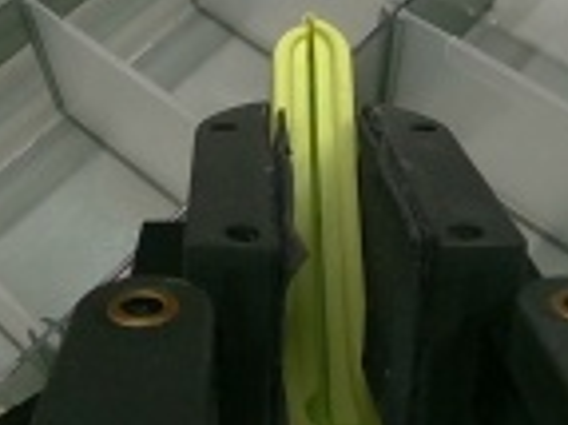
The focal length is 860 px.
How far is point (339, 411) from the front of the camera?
0.089 m

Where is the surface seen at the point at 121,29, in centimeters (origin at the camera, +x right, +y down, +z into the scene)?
(-4.2, -4.7, 21.9)

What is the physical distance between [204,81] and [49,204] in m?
0.051

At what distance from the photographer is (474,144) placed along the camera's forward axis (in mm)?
191

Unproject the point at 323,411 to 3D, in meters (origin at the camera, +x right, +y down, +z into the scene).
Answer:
(0.004, 0.020, 0.090)

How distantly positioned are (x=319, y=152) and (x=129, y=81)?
0.280 feet

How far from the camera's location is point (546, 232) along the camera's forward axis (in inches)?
7.73

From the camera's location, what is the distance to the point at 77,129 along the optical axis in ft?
0.691

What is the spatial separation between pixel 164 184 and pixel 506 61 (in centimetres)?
9.5

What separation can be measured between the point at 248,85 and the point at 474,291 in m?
0.148

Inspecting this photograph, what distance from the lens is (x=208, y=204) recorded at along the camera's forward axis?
0.082 meters

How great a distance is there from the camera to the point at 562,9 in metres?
0.211

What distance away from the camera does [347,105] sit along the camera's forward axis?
0.098m

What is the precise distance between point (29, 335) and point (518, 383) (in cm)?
9.5

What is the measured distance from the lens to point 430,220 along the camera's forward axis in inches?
3.14

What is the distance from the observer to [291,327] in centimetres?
9.2

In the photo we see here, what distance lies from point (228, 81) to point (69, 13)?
0.142 ft

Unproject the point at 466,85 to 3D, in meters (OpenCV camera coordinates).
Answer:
(0.038, -0.027, 0.179)
